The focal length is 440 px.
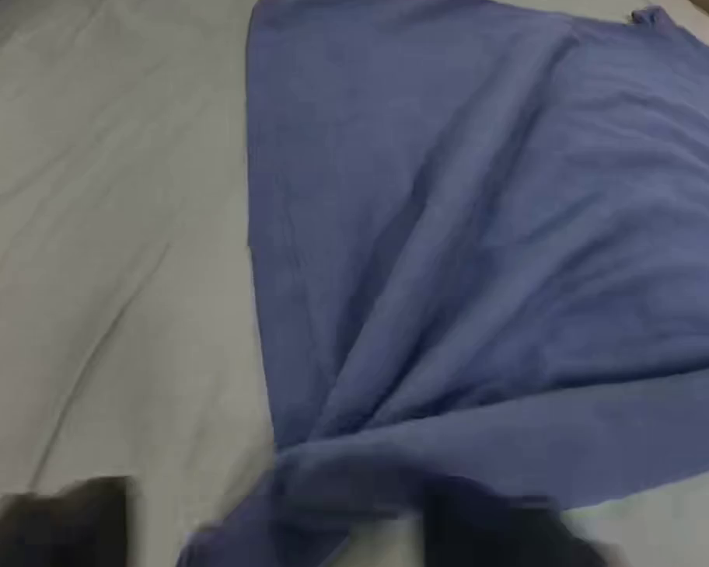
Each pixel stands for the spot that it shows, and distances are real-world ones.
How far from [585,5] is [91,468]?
0.630m

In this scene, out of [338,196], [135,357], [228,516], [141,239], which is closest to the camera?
[228,516]

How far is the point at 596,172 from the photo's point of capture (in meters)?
0.218

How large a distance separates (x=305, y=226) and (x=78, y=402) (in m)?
0.113

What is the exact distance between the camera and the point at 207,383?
0.141 m

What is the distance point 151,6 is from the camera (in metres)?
0.323

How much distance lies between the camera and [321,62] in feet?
0.860

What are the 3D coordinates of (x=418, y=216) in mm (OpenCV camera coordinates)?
(28, -29, 190)

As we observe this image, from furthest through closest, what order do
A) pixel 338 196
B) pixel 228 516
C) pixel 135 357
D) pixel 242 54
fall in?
pixel 242 54 > pixel 338 196 > pixel 135 357 > pixel 228 516

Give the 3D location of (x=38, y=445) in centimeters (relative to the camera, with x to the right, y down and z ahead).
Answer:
(-10.7, 5.7, 11.8)

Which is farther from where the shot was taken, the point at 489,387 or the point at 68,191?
the point at 68,191

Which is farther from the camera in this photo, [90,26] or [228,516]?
[90,26]

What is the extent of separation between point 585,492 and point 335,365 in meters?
0.113

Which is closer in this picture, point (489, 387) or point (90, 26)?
point (489, 387)

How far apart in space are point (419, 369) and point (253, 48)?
0.242 m

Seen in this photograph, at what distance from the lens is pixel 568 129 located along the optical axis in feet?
0.792

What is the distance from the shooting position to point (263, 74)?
9.86 inches

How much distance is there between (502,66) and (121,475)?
1.053 feet

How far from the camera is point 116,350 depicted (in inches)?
5.62

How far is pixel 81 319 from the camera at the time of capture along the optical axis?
0.147m

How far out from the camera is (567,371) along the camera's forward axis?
0.519ft

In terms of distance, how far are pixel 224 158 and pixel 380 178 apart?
7.6cm

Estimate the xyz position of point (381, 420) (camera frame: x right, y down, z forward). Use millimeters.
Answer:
(10, 45, 141)
